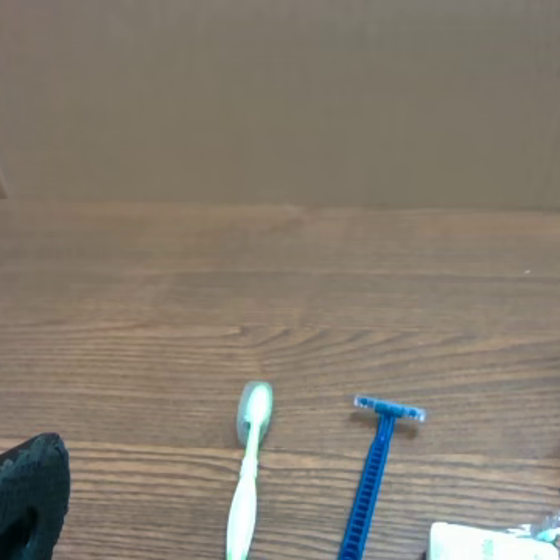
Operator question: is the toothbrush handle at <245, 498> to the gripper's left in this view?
yes
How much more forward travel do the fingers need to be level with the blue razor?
approximately 172 millimetres
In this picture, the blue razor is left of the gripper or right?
right
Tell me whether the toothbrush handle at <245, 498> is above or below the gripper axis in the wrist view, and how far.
down by 141 millimetres
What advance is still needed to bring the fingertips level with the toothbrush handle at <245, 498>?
approximately 112 millimetres
